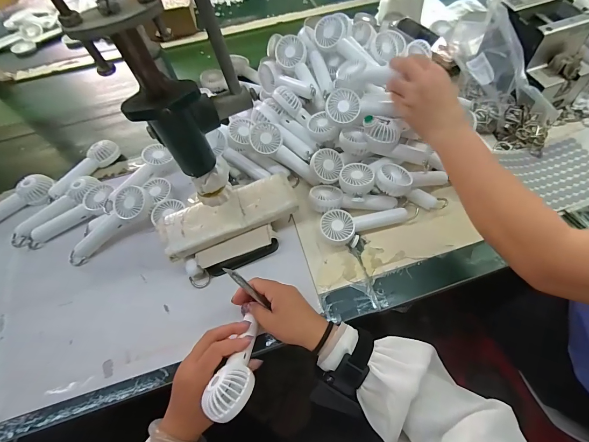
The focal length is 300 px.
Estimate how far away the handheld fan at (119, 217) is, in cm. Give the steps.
Endpoints: (69, 259), (150, 198)
Actual size ≈ 17.0 cm
Size in pixels = √((150 - 69)² + (259 - 198)²) = 101 px
Distance from the camera = focal length × actual size / size in pixels = 300 × 17.0 / 101 = 50.5 cm
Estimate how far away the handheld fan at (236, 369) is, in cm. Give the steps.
Endpoints: (258, 323), (206, 417)
Actual size ≈ 12.8 cm
Size in pixels = √((258 - 206)² + (417 - 323)²) = 107 px
Distance from the camera = focal length × actual size / size in pixels = 300 × 12.8 / 107 = 35.9 cm
